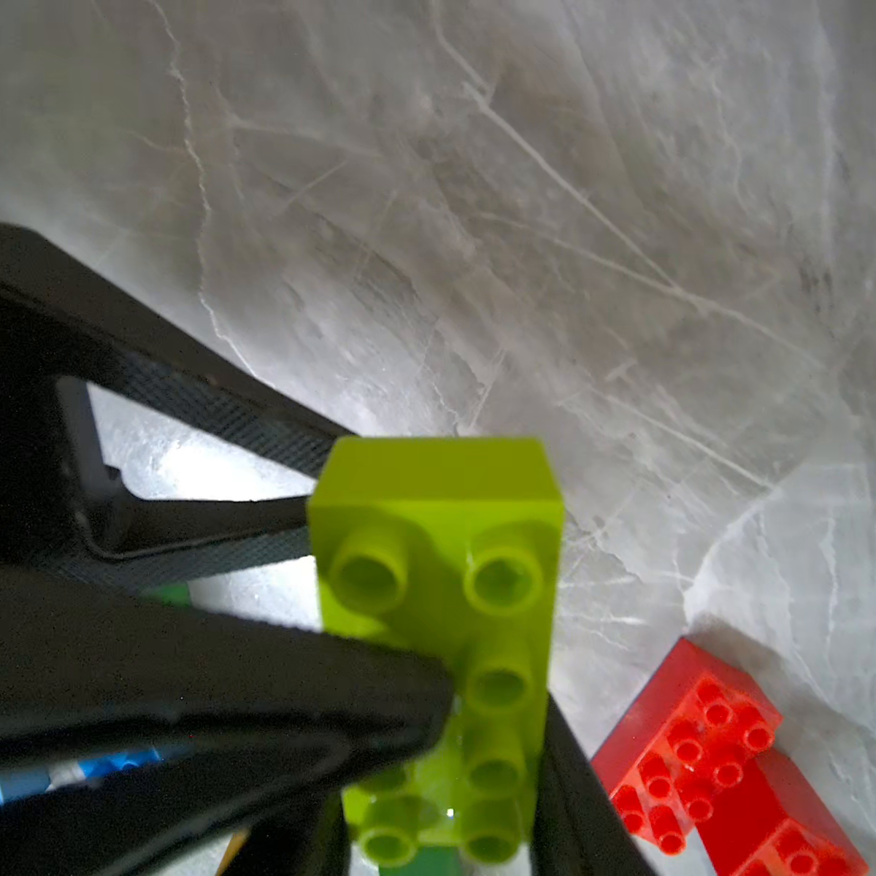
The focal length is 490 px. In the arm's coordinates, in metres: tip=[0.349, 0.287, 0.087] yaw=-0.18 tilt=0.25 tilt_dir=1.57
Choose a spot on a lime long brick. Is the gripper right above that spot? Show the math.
Lime long brick: pixel (434, 515)
Going straight down, the gripper lands at: (442, 717)
Offset right in the picture ~ -0.001 m
Offset up in the picture ~ 0.048 m
Picture right, in the arm's axes = (cos(yaw), sin(yaw)) = (cos(-0.18), sin(-0.18)) = (0.984, -0.179)
Picture up, in the arm's axes = (-sin(yaw), cos(yaw)) = (0.179, 0.984)
Move = offset right * picture right + offset up * picture up = -0.001 * (0.984, -0.179) + 0.048 * (0.179, 0.984) = (0.008, 0.047) m
Target = tip + move = (0.349, 0.287) + (0.008, 0.047) = (0.357, 0.334) m
Length of the move = sqrt(0.008**2 + 0.047**2) = 0.048 m
Lined up (within 0.02 m)? 0.048 >= 0.02, so no
